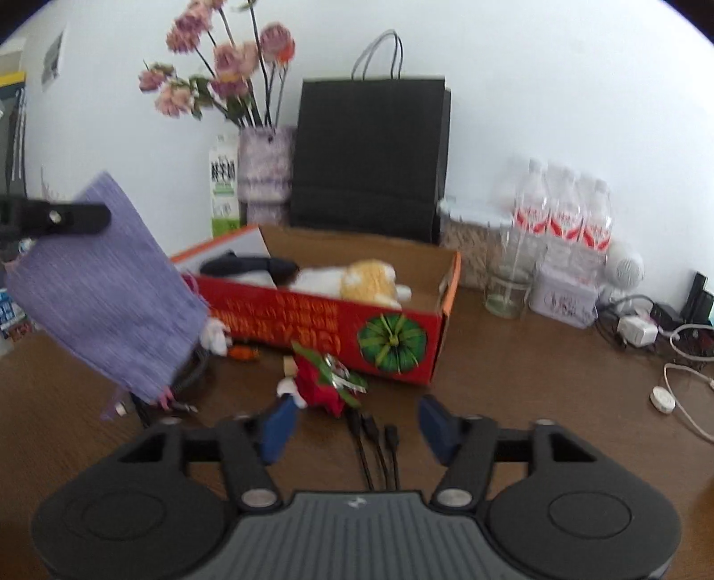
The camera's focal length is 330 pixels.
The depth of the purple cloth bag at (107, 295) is 15.7 centimetres.
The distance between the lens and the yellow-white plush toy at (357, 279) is 33.3 centimetres.
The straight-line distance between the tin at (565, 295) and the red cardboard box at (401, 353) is 31.5 centimetres.
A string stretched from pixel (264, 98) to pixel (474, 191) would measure 43.9 centimetres.
